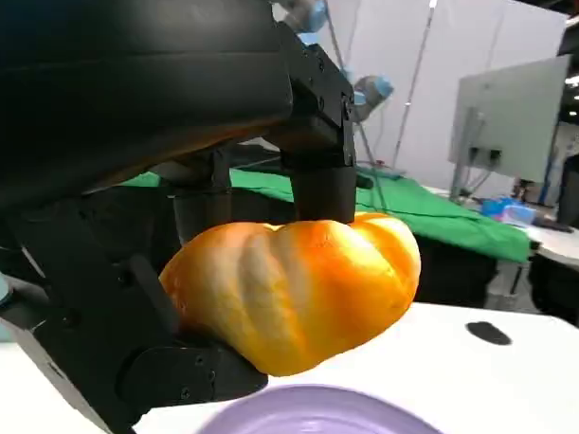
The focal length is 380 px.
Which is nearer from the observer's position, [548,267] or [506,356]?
[506,356]

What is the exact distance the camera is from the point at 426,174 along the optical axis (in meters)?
2.20

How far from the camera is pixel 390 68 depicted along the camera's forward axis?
80.69 inches

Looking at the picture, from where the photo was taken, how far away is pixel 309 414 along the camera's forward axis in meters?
0.27

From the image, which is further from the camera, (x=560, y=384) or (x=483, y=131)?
(x=483, y=131)

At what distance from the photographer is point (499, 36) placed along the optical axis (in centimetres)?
200.1

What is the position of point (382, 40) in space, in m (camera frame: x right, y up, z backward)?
(0.504, 0.964, -2.007)

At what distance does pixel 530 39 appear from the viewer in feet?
6.58

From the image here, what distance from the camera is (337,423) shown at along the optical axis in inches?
10.89

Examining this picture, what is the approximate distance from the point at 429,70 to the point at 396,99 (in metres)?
0.23

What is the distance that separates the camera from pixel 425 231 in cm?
80.6

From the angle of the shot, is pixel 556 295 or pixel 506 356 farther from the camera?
pixel 556 295

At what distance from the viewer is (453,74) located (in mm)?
2058

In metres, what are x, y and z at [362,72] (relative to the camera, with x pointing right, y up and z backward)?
(0.404, 0.803, -2.055)

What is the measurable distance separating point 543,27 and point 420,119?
812mm

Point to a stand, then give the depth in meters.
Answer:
[507, 117], 1.238 meters

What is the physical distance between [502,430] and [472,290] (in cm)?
56.9

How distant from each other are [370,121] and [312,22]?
753mm
